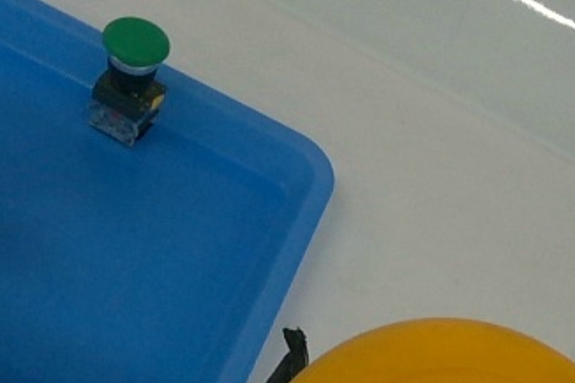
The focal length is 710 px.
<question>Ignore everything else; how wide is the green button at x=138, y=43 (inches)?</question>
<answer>1.4</answer>
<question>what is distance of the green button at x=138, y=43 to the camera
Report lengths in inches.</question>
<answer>15.8</answer>
